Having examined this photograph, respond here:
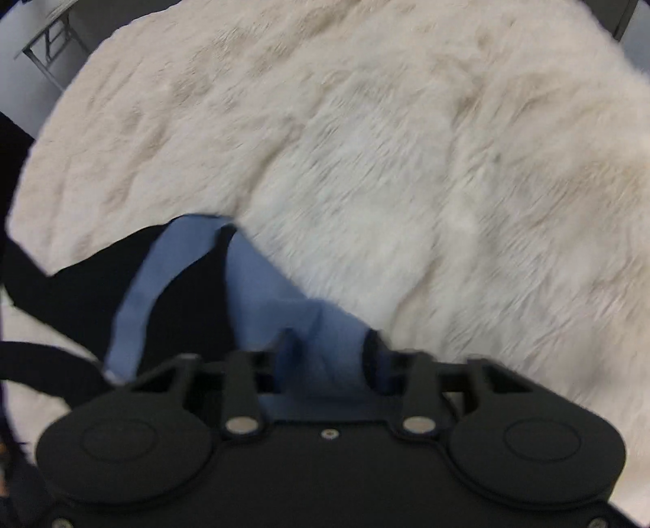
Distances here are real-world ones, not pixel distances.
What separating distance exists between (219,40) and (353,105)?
0.764 ft

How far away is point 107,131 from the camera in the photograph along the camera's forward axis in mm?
290

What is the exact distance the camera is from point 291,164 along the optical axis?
22.6 centimetres

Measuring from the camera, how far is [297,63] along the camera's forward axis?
25.8 centimetres

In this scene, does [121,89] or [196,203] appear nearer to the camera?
[196,203]

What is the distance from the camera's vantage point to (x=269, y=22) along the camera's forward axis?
275 mm

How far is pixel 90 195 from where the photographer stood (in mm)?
279

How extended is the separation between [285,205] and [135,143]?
9.29 inches

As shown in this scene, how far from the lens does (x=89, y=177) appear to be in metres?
0.285

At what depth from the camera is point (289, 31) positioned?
0.888 feet

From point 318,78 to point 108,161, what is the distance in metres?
0.275

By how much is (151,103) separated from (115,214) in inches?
6.07

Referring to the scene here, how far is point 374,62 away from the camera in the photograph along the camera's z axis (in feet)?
0.745

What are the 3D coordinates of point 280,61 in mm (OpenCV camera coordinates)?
(-56, -221, 263)

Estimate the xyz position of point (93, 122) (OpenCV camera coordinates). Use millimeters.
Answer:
(-351, -216, 298)

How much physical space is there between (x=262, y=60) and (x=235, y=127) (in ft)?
0.330

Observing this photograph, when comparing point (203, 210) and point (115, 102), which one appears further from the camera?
point (115, 102)

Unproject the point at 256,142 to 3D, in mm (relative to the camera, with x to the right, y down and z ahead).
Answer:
(-67, -111, 242)

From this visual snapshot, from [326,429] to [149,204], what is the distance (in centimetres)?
28.0

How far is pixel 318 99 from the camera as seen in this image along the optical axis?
0.238 metres

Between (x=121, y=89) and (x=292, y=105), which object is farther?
(x=121, y=89)
